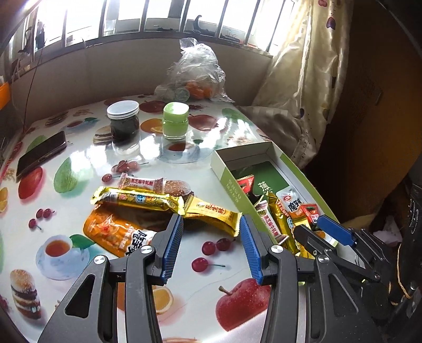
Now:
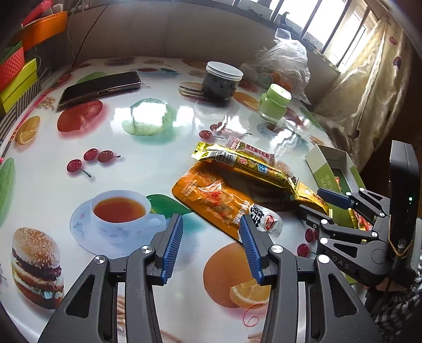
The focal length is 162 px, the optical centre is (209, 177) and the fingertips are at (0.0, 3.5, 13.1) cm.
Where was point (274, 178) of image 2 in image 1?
[152, 204]
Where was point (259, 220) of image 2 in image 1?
[141, 243]
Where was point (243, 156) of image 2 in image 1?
[123, 192]
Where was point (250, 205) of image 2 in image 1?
[134, 231]
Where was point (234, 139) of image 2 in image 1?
[124, 176]
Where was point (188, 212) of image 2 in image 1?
[93, 244]
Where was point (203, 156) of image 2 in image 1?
[97, 200]
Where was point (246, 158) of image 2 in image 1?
[125, 194]
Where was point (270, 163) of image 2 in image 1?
[155, 188]
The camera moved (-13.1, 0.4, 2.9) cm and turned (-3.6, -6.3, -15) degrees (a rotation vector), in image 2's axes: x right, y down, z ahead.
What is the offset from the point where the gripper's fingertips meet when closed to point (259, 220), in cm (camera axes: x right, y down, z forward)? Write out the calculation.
Same point in image 1: (141, 243)
Lens distortion: too large to triangulate
Estimated depth ≈ 15.7 cm
Right of the camera ≈ 5.1 cm
Down from the camera ≈ 4.4 cm
Offset = (right, down, depth) - fingertips = (5.1, 4.4, 15.7) - (0.0, 3.5, 13.1) = (5.1, 0.9, 2.6) cm
Between the fingers? no
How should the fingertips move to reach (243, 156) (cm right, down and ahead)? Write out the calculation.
Same point in image 1: (123, 192)
Lens distortion: too large to triangulate
Estimated depth ≈ 18.0 cm
Right of the camera = (x - centre x) × depth / focal length = (243 - 209) × 18.0 / 162 = 3.8 cm
Down from the camera = (y - centre y) × depth / focal length = (156 - 177) × 18.0 / 162 = -2.3 cm
Offset = (right, down, depth) - fingertips = (3.8, -2.3, 18.0) - (0.0, 3.5, 13.1) = (3.8, -5.8, 4.9) cm
Between the fingers? no
